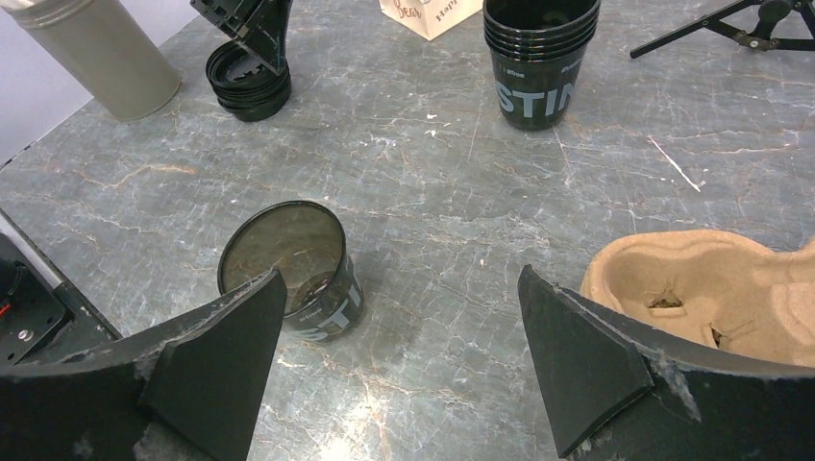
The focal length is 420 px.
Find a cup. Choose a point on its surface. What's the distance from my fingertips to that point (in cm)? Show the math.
Where the fingertips would meet: pixel (401, 278), depth ≈ 15.0 cm
Cup: pixel (289, 239), depth ≈ 31.0 cm
Forward = object depth - fingertip depth = 31.0 - 15.0 = 16.0 cm
Right of the fingertips ≈ -8.5 cm
Down from the fingertips ≈ -1.1 cm
Total distance = sqrt(forward^2 + right^2 + down^2) = sqrt(16.0^2 + (-8.5)^2 + (-1.1)^2) = 18.2 cm
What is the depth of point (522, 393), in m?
0.285
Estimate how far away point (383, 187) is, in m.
0.406
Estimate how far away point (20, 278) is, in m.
0.421
